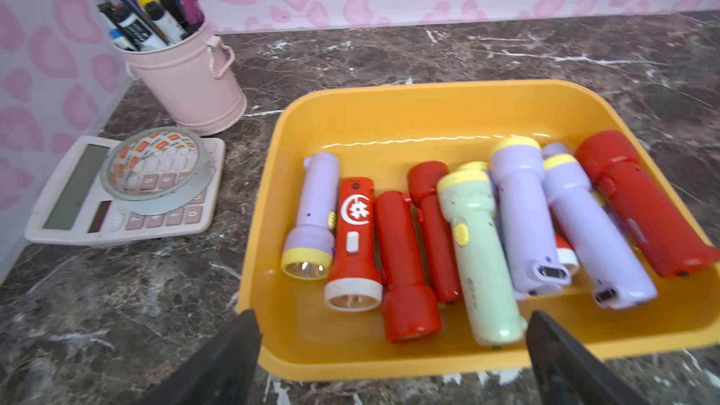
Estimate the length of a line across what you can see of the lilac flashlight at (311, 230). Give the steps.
Real size: about 12.1 cm
Edges: (303, 279), (326, 153)
Size in pixels = sqrt((326 - 303)^2 + (279 - 153)^2) = 128 px
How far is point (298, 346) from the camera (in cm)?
21.9
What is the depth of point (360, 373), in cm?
16.7
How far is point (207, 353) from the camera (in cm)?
7.4
